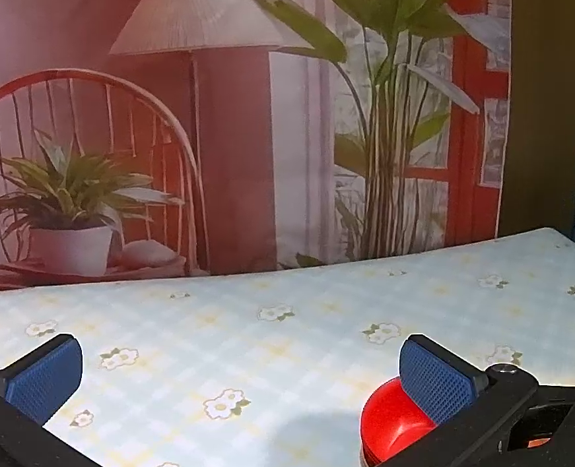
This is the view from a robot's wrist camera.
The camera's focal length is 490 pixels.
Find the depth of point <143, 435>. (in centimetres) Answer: Seen from the camera, point <143, 435> lies at a depth of 43.9 cm.
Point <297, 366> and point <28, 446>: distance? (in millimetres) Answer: The direct distance between point <297, 366> and point <28, 446> works out to 488 mm.
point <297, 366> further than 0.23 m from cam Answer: Yes
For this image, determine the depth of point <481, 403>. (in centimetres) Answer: The depth of point <481, 403> is 8.7 cm.
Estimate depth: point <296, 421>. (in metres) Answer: The z-distance from the camera to point <296, 421> is 0.460 m.
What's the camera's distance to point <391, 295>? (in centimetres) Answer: Looking through the camera, point <391, 295> is about 66.4 cm away.
